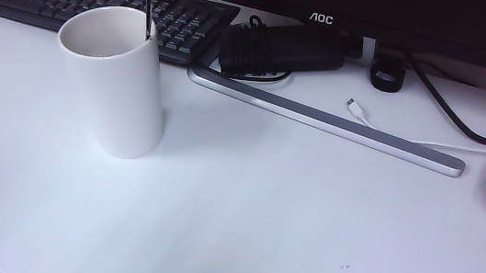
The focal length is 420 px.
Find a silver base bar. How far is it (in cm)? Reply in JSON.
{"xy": [330, 125], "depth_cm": 44.0}
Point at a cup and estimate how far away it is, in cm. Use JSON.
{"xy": [118, 84], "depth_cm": 35.7}
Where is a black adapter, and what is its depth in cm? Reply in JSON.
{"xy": [284, 47], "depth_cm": 49.9}
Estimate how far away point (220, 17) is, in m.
0.555
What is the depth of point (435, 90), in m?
0.467
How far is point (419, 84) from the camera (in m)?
0.490
